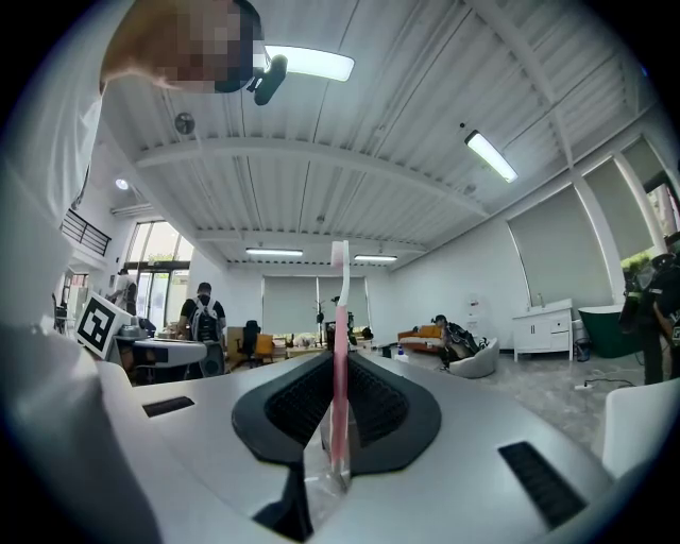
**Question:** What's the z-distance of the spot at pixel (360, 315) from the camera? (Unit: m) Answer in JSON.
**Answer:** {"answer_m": 5.27}

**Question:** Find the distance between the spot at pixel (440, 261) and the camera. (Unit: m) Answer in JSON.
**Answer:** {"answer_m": 3.82}

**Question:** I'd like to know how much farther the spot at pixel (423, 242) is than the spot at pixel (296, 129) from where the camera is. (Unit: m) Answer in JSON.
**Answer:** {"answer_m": 2.76}

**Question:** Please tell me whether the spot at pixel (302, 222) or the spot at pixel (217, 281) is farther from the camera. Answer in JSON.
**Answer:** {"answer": "spot at pixel (217, 281)"}

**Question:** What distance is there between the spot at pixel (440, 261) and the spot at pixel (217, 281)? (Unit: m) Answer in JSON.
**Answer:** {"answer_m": 6.39}

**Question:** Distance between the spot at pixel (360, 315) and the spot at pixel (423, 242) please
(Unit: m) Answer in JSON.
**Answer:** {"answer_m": 3.00}

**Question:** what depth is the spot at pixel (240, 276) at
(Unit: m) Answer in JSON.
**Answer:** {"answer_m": 4.43}

